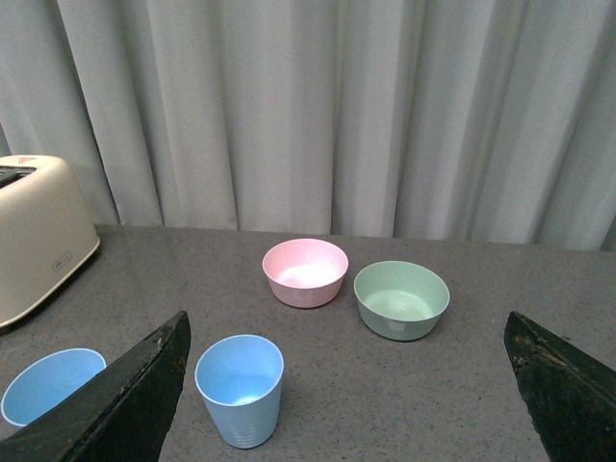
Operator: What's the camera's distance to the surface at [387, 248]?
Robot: ~65.5 centimeters
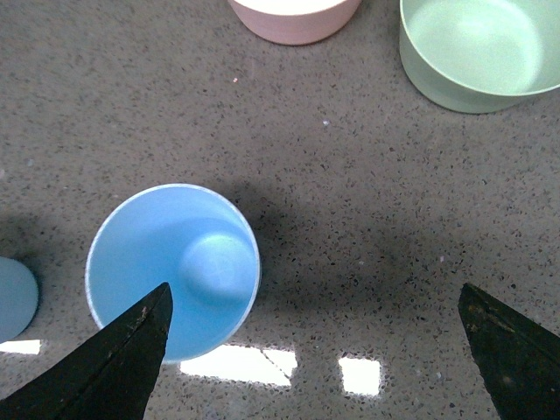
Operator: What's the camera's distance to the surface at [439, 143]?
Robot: ~23.0 centimeters
